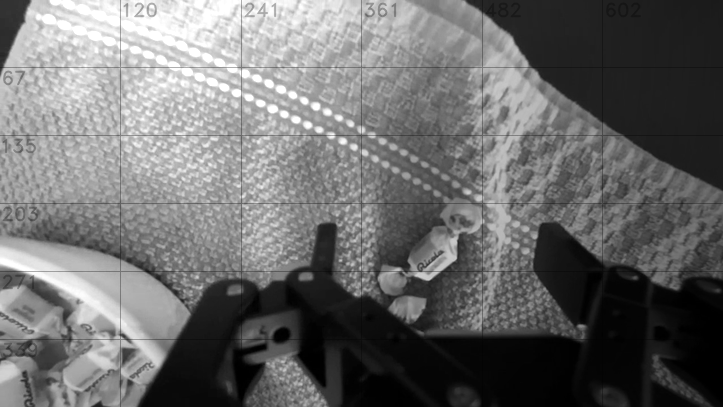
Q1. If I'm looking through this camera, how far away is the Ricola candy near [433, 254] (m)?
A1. The distance between the lens and the Ricola candy near [433, 254] is 0.181 m.

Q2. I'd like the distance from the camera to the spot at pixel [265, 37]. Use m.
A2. The z-distance from the camera to the spot at pixel [265, 37] is 0.174 m.

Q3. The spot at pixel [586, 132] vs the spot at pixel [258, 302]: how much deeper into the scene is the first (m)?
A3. The difference in camera distance, the spot at pixel [586, 132] minus the spot at pixel [258, 302], is 0.077 m.

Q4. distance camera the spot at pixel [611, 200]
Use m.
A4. The depth of the spot at pixel [611, 200] is 0.193 m.

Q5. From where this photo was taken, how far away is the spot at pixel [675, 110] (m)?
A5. The spot at pixel [675, 110] lies at roughly 0.192 m from the camera.

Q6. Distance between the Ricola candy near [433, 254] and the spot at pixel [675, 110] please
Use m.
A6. Between the Ricola candy near [433, 254] and the spot at pixel [675, 110], the distance is 0.133 m.

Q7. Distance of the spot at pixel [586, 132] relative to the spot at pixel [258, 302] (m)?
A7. The Euclidean distance from the spot at pixel [258, 302] to the spot at pixel [586, 132] measures 0.162 m.

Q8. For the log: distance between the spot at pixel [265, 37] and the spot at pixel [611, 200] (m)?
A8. From the spot at pixel [265, 37] to the spot at pixel [611, 200] it is 0.172 m.

